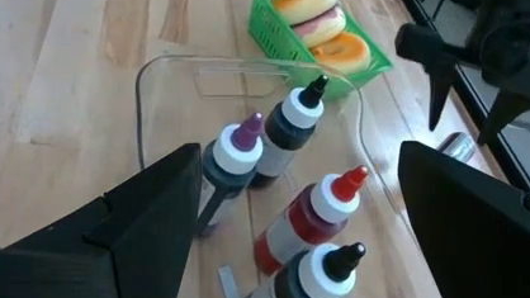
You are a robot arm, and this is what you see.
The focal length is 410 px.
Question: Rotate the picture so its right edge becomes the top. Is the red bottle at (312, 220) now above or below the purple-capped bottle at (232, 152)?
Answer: Above

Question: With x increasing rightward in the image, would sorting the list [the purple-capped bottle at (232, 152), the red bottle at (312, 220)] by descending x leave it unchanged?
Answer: No

